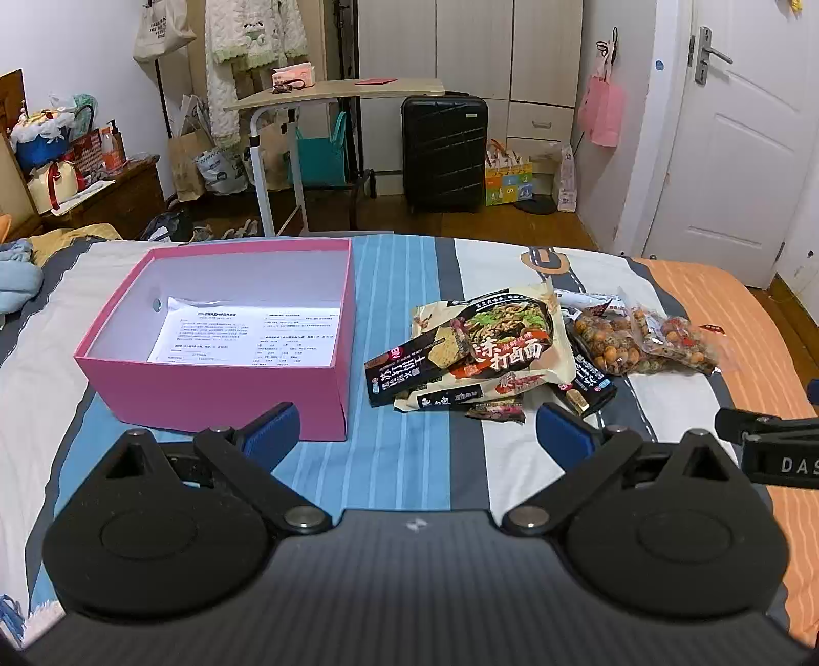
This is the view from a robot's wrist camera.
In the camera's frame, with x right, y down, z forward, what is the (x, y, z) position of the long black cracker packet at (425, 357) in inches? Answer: [0.4, 1.4, 13.8]
